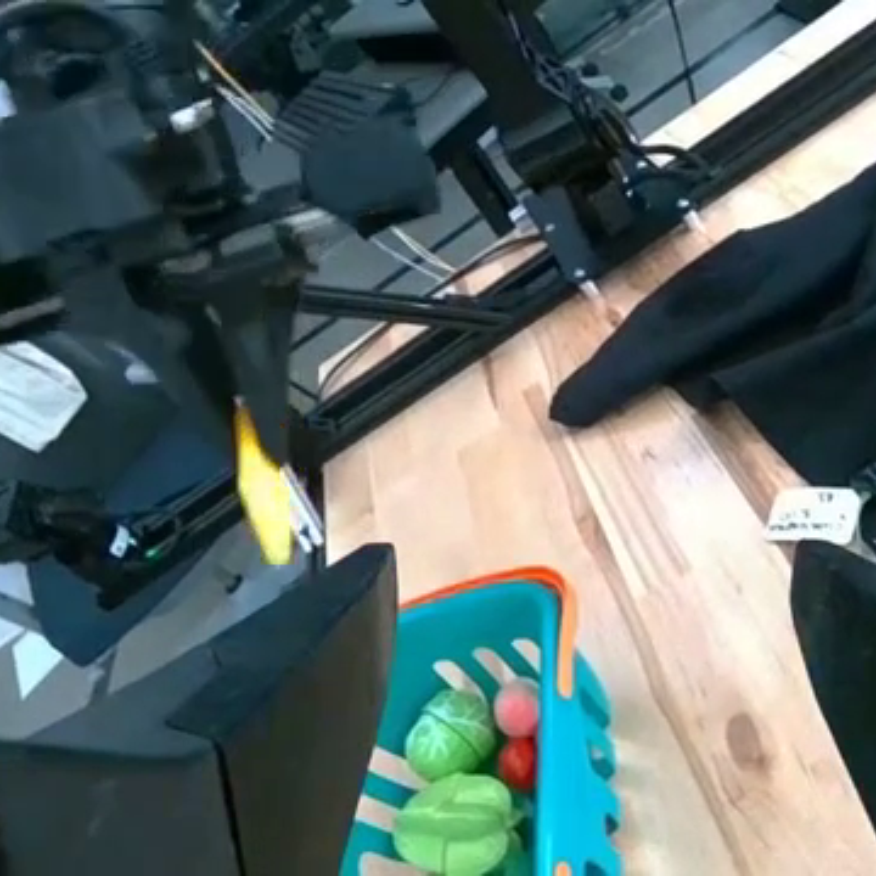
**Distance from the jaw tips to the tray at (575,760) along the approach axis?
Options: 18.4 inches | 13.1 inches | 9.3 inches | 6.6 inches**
6.6 inches

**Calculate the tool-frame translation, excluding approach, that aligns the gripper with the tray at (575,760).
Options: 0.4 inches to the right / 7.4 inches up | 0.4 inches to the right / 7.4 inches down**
0.4 inches to the right / 7.4 inches down

